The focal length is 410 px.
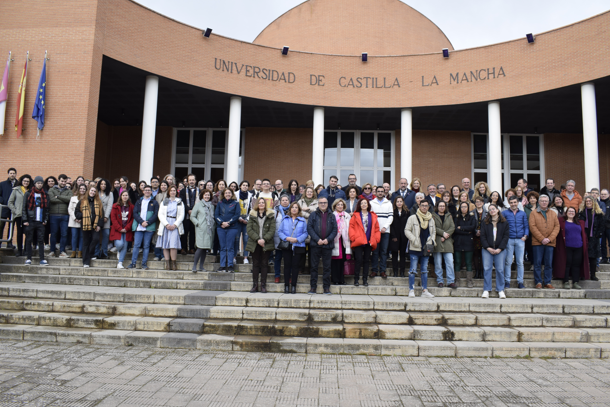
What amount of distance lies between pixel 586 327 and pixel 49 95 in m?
13.2

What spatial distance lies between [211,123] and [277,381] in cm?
1458

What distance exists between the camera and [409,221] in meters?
7.45

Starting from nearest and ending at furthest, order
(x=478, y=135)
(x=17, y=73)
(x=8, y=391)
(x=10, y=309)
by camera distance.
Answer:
(x=8, y=391) < (x=10, y=309) < (x=17, y=73) < (x=478, y=135)

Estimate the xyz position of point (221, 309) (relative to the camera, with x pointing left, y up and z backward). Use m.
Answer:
(1.20, -1.53, -5.89)

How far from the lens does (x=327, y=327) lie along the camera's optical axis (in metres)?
5.52

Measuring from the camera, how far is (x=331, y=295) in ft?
22.4

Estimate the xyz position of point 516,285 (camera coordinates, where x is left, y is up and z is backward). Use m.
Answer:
(-4.02, -1.55, -7.71)

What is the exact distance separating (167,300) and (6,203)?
17.4 ft

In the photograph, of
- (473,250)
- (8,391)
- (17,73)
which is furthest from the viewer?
(17,73)

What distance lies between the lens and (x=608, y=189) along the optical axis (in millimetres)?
16710

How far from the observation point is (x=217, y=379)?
4.16m

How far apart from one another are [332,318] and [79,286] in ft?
15.3

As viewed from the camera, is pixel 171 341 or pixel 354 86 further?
pixel 354 86

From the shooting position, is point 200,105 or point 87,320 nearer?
point 87,320

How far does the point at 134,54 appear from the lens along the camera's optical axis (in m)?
12.2

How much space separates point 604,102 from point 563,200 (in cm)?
782

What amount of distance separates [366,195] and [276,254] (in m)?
2.34

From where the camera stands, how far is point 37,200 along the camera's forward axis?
27.0 feet

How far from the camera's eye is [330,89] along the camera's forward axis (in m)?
14.5

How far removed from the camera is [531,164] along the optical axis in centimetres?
1722

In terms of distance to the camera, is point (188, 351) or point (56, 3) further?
point (56, 3)

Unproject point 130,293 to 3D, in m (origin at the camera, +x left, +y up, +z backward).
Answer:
(2.77, -1.43, -6.48)
